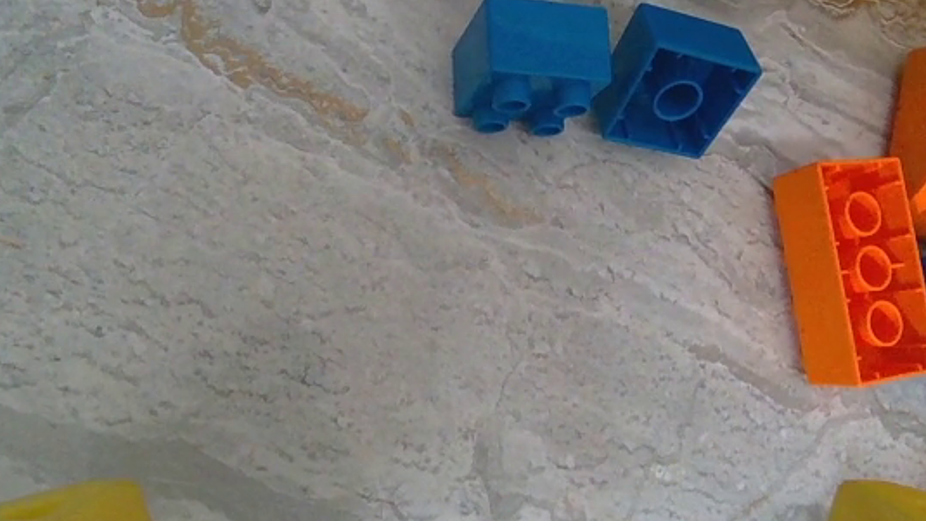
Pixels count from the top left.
Would a gripper moving from the orange brick at (852,250) to the blue lego at (532,59) need to go rightward in the frame?
1) no
2) yes
1
Suppose someone exchanges the positions of the blue lego at (532,59) and the orange brick at (852,250); where would the blue lego at (532,59) sit relative to the orange brick at (852,250) in the photo, right or left?
1) right
2) left
1
